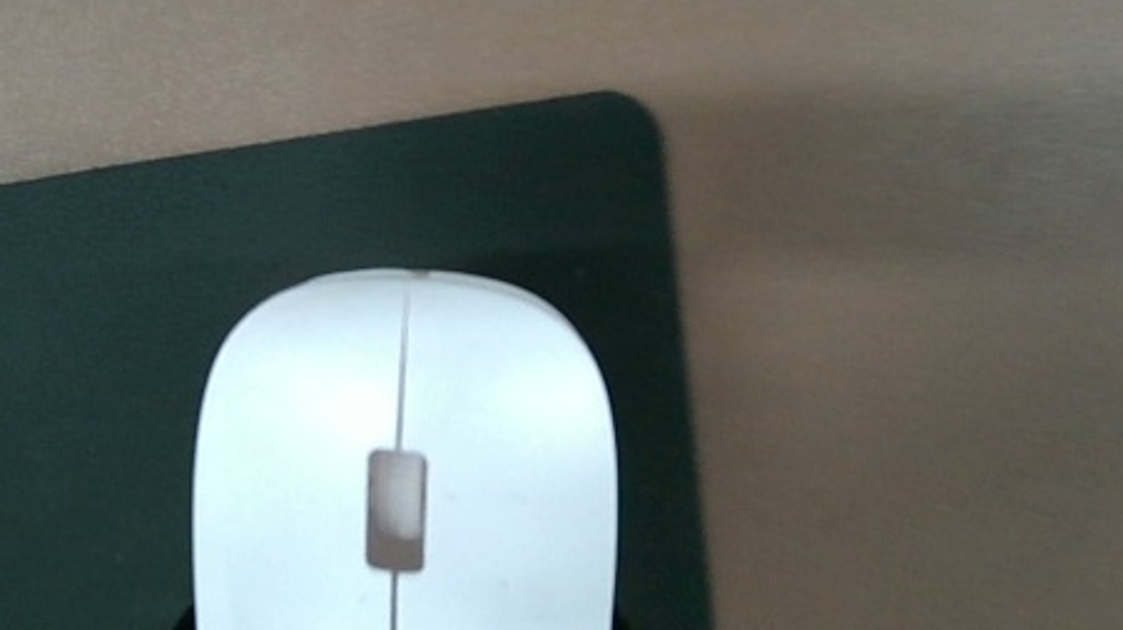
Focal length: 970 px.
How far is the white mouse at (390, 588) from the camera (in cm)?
13.2
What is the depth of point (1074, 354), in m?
0.179
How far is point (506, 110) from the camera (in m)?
0.176
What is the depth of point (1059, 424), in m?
0.181
